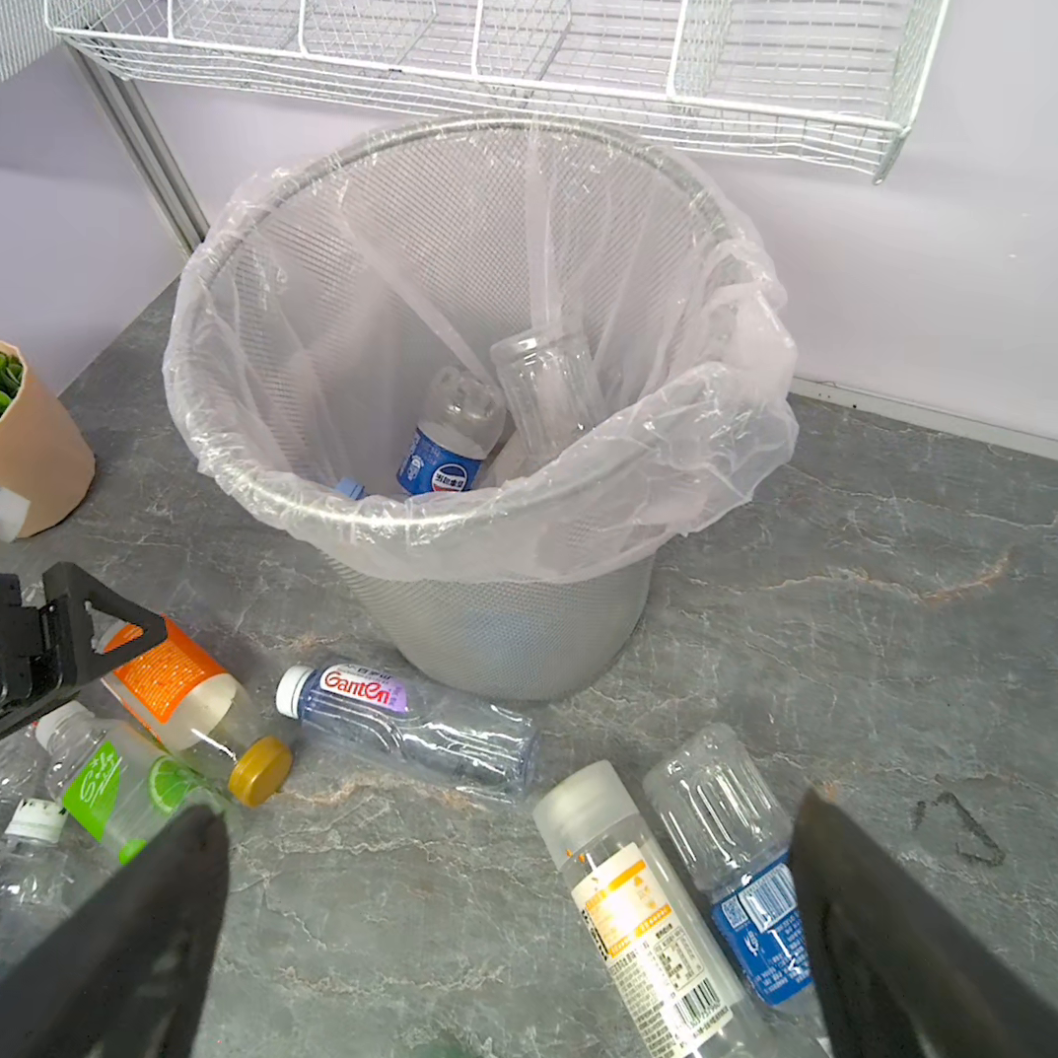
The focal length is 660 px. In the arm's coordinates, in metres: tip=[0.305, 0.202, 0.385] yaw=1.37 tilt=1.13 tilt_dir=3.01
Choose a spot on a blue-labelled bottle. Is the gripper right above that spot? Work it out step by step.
Blue-labelled bottle: at (455, 738)
Where the gripper would land: (584, 967)
Gap right in the picture ≈ -0.070 m
Gap up in the picture ≈ 0.109 m
Picture right, in the arm's axes = (cos(yaw), sin(yaw)) = (cos(1.37), sin(1.37)) = (0.199, 0.980)
Picture up, in the arm's axes = (-sin(yaw), cos(yaw)) = (-0.980, 0.199)
Move = gap right × picture right + gap up × picture up = -0.070 × (0.199, 0.980) + 0.109 × (-0.980, 0.199) = (-0.121, -0.047) m
Target = tip + move = (0.305, 0.202) + (-0.121, -0.047) = (0.184, 0.155) m
Distance to move = √((-0.121)² + (-0.047)²) = 0.130 m
Lined up (within 0.02 m)? 0.130 ≥ 0.02, so no
